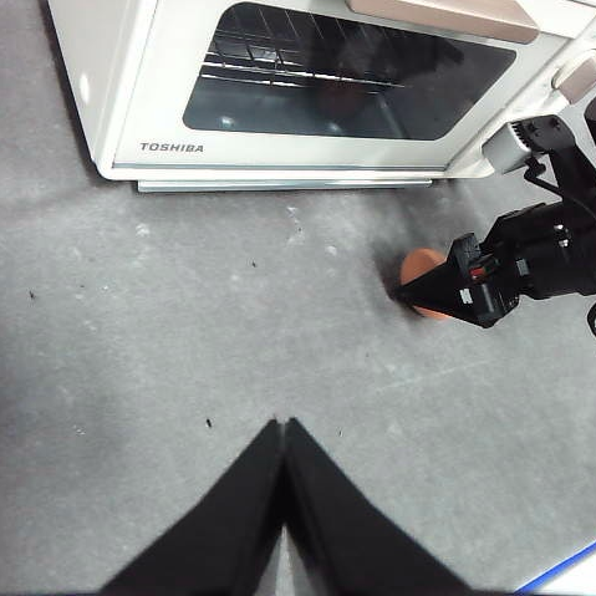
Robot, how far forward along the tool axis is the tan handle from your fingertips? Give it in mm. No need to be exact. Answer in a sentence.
Counting only the direction the gripper points, the tan handle is ahead of the jaw tips by 225 mm.

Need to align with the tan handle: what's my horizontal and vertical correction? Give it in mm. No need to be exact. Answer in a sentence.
The alignment correction needed for the tan handle in the gripper's frame is 108 mm to the right and 104 mm up.

